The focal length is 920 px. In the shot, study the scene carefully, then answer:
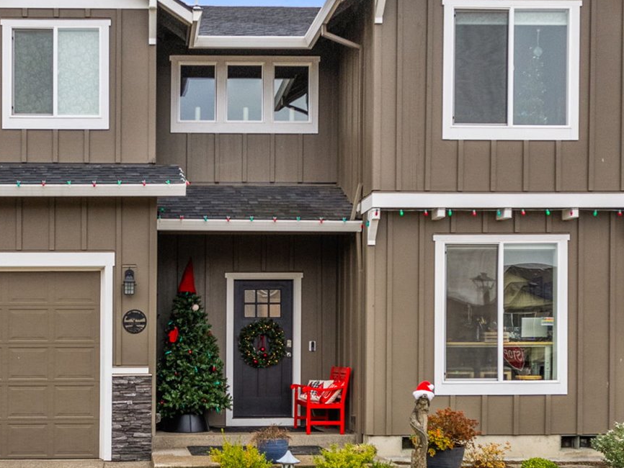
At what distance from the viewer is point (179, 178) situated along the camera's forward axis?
420 inches

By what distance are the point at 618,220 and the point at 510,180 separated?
140 centimetres

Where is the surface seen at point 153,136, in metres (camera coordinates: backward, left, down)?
(-11.33, 1.95, -1.21)

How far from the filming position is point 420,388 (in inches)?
390

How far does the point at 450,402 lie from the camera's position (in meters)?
11.1

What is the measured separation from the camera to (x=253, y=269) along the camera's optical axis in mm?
12736

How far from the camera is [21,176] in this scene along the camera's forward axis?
34.4 feet

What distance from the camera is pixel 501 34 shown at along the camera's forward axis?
1150 cm

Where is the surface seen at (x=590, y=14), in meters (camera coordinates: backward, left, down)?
(-11.66, -3.21, -2.58)

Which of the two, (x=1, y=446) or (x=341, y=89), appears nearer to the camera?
(x=1, y=446)

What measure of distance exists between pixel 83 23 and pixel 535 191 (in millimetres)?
5797

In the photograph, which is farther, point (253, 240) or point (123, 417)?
point (253, 240)

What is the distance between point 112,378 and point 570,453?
5.48m

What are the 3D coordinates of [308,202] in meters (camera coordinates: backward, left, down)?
(-12.33, 0.07, -0.41)

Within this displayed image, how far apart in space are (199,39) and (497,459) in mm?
6449

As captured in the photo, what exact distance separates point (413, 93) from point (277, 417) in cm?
472

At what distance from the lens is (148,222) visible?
10804mm

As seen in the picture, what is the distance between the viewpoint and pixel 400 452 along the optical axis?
11.0m

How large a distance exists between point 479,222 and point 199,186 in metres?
3.77

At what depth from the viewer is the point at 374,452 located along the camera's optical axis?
975cm

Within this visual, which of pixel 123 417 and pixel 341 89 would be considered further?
pixel 341 89
